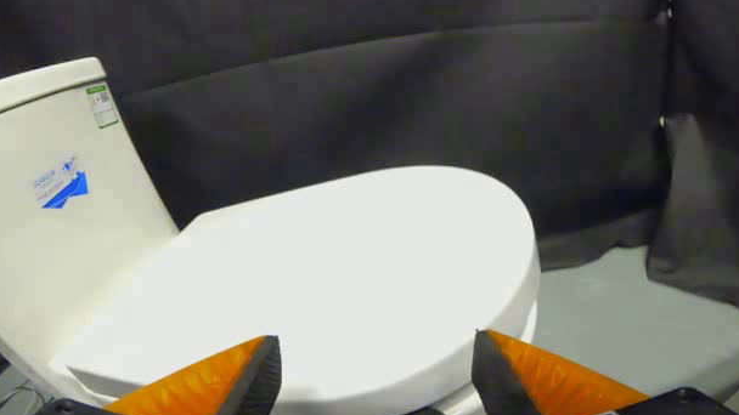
What's the distance from my viewpoint to the pale floor at column 632, row 317, in cm? Reply in plain English.
The z-distance from the camera to the pale floor at column 632, row 317 is 66.4 cm.

From this vantage point, how far off is the point at column 530, row 96, in cm? Reply in plain English.
The estimated depth of the point at column 530, row 96 from the camera is 71.7 cm.

depth of the point at column 353, row 135
Report lengths in cm. Reply in plain English.
The point at column 353, row 135 has a depth from the camera of 77.7 cm.

Work out how far the point at column 594, row 148 is from the camera's viewpoint. Report lengths in cm. Reply in plain English.
The depth of the point at column 594, row 148 is 76.7 cm.

